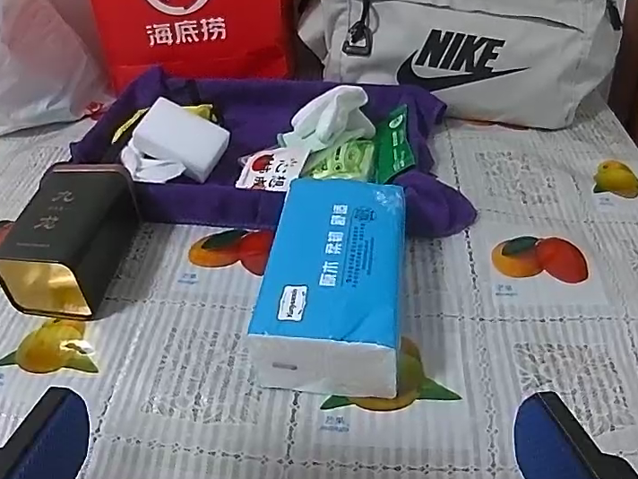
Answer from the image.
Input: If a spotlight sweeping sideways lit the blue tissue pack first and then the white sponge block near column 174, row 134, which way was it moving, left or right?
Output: left
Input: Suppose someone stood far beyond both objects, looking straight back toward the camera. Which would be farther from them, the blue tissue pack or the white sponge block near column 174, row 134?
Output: the blue tissue pack
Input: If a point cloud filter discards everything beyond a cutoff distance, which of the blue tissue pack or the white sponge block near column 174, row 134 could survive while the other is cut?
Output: the blue tissue pack
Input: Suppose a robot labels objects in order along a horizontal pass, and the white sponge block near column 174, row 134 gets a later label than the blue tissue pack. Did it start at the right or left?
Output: right
